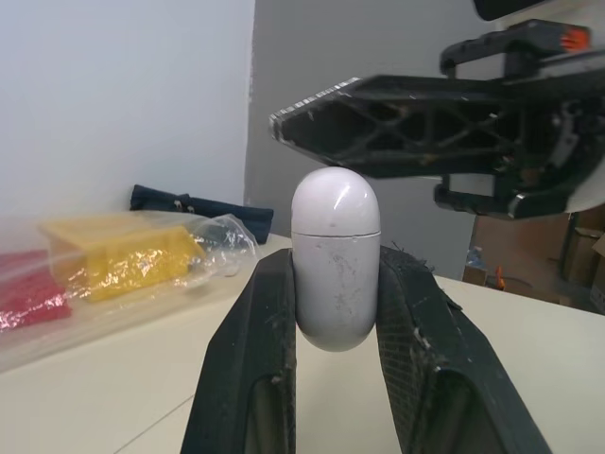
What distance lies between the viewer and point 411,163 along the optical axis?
10.6cm

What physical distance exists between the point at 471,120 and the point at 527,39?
0.028 metres

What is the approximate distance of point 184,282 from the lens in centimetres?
46.8

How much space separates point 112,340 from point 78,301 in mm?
51

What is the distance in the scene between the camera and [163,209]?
0.595m

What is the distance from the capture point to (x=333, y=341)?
0.086 meters

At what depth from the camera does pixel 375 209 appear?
8.4 centimetres

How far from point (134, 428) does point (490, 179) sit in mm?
284

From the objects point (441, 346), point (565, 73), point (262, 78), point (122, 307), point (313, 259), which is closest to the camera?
point (441, 346)

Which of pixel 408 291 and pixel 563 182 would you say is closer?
pixel 408 291

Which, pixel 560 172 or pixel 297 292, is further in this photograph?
pixel 560 172

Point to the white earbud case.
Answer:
(335,248)

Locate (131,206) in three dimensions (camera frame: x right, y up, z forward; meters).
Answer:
(-0.302, 0.039, 0.655)

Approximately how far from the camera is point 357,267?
3.13 inches

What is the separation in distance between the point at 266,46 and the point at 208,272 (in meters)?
0.565

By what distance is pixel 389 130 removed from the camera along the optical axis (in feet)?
0.326

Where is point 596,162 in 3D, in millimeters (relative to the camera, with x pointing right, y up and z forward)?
(88, 20, 110)

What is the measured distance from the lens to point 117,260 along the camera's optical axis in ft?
1.306
